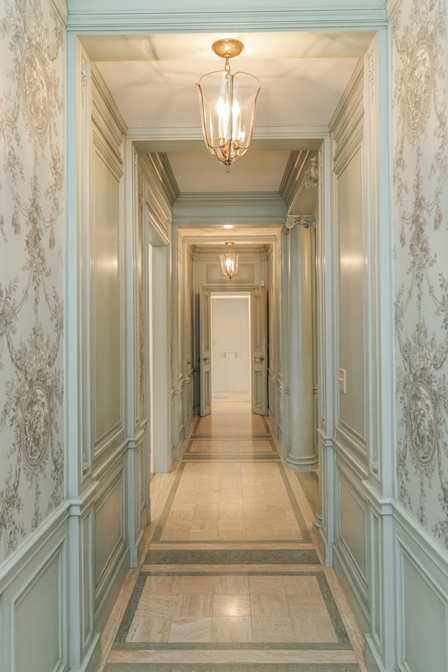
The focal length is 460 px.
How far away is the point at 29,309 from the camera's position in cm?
153

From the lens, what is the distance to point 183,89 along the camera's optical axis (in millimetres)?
2604

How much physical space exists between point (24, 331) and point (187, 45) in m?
1.51

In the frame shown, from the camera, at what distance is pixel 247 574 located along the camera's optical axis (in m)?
2.90

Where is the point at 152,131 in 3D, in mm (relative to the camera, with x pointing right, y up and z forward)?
(-475, 1355, 3027)

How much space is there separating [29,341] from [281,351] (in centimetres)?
464

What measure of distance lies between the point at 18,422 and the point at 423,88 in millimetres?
1741

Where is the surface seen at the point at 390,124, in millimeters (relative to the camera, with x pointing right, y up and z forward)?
(698, 889, 1920)

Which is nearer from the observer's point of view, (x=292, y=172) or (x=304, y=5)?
(x=304, y=5)

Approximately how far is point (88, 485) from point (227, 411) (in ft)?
22.4

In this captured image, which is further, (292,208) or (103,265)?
(292,208)

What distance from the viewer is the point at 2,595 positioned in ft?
4.34

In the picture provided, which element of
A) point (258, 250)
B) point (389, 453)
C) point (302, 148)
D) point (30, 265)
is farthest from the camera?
point (258, 250)

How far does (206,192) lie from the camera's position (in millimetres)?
5215

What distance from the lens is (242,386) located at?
1181cm

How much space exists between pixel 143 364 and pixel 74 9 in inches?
85.9

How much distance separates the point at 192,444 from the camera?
624cm

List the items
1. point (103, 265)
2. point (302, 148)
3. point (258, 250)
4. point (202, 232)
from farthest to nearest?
point (258, 250), point (202, 232), point (302, 148), point (103, 265)

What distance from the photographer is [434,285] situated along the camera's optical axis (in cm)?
148

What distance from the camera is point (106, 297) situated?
248 cm

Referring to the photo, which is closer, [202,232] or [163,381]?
[163,381]

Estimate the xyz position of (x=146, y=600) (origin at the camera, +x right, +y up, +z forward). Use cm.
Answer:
(-44, -151, 262)

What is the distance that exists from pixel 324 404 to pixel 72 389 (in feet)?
5.71
